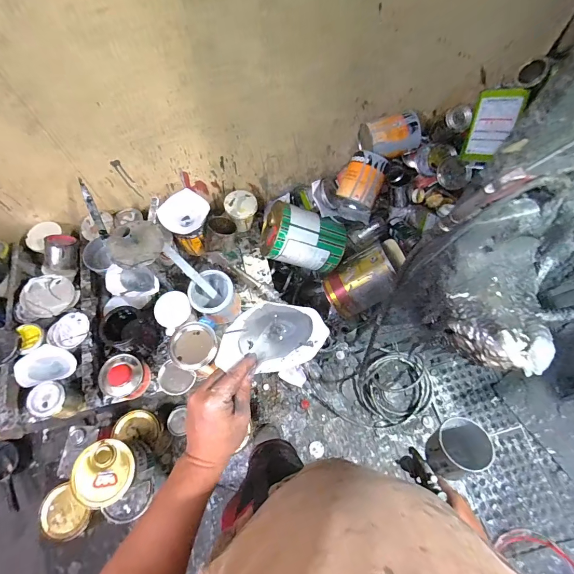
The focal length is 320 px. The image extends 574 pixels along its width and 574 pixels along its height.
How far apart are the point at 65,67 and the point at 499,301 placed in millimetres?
893

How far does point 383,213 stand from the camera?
96.2 centimetres

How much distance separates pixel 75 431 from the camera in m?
1.115

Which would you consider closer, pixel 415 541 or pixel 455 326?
pixel 415 541

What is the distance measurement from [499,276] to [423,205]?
46.1 cm

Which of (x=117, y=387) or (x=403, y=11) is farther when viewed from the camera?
(x=117, y=387)

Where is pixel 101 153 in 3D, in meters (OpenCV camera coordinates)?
(-0.448, -0.323, 0.786)

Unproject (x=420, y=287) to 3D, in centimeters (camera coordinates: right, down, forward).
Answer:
(27.9, 0.2, 67.7)

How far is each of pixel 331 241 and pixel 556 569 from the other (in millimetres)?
1451

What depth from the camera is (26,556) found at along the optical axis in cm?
127.6

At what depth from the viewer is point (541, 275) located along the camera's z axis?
0.641m

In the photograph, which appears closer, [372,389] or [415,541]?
[415,541]

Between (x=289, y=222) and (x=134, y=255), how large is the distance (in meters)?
0.394

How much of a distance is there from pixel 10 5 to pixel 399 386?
1556 mm

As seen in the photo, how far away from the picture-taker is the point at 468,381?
1414mm

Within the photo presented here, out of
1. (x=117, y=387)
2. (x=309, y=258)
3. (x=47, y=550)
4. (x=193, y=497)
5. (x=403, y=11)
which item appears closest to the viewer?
(x=193, y=497)

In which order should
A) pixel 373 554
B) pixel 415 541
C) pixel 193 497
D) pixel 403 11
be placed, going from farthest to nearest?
1. pixel 403 11
2. pixel 193 497
3. pixel 415 541
4. pixel 373 554

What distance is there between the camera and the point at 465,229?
53.8 centimetres

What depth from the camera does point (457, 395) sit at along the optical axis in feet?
4.589

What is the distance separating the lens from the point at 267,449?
76.9 cm

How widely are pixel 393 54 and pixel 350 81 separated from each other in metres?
0.108

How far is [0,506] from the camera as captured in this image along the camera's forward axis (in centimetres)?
127.0

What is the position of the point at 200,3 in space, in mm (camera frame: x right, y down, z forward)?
(-153, -502, 574)
